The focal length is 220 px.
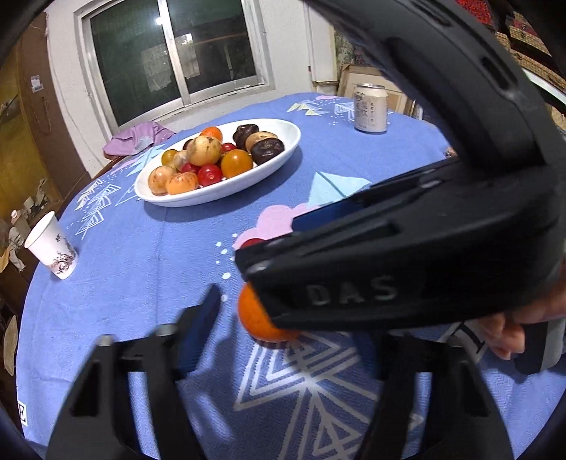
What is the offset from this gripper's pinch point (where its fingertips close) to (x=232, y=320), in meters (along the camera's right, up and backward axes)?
(-0.033, -0.028, -0.014)

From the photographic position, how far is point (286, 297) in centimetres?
5.5

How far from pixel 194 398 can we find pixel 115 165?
4.054 feet

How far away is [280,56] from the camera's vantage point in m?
1.110

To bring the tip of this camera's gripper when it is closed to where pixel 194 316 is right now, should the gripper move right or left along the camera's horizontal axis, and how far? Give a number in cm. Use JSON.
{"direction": "left", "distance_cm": 3.7}

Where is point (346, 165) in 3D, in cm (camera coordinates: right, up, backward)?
(8.8, 8.9, -26.9)

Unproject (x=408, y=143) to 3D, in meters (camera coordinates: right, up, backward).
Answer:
(0.221, 0.154, -0.304)

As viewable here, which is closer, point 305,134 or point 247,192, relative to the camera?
point 247,192

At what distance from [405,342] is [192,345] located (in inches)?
3.29

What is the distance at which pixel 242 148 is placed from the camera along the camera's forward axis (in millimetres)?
303

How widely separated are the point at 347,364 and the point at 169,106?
5.238 feet

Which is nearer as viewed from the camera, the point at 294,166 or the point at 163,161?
the point at 294,166

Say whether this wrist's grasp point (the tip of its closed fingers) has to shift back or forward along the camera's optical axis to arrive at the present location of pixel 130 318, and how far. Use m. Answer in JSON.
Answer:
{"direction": "forward", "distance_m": 0.020}

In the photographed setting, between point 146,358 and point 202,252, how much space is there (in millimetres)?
142

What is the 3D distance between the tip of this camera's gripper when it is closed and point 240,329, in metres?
0.043

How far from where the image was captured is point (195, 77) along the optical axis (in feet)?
3.596

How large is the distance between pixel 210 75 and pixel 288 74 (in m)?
0.537

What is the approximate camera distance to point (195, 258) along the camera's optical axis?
0.630 feet

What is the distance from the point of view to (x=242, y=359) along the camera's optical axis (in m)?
0.123

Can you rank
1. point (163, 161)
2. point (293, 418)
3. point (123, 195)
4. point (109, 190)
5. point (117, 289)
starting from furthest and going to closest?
point (109, 190) > point (123, 195) > point (163, 161) > point (117, 289) > point (293, 418)

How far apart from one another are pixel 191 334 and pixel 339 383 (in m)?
0.089

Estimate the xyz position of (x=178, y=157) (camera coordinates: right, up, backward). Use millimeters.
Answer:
(-144, 108, -273)

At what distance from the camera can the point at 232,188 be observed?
0.216 m

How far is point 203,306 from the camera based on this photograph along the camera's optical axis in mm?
94

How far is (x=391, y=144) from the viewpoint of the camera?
1.006 feet

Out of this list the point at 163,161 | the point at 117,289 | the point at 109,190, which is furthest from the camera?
the point at 109,190

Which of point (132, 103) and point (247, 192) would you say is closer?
point (247, 192)
